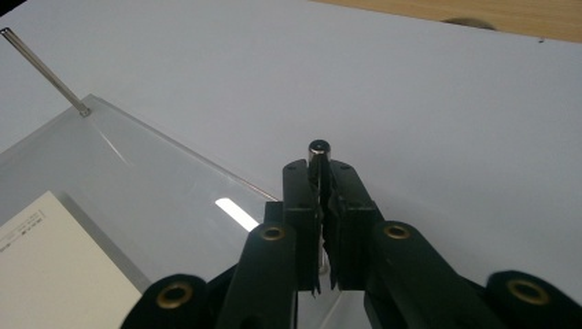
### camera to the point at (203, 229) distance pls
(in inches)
around 6.0 inches

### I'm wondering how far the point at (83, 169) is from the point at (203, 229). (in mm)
around 111 millimetres

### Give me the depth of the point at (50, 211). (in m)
around 0.184 metres

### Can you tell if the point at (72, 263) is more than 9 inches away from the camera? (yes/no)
no

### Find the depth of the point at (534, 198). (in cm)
around 12.4 centimetres

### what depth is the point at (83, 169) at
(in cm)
around 19.9 centimetres

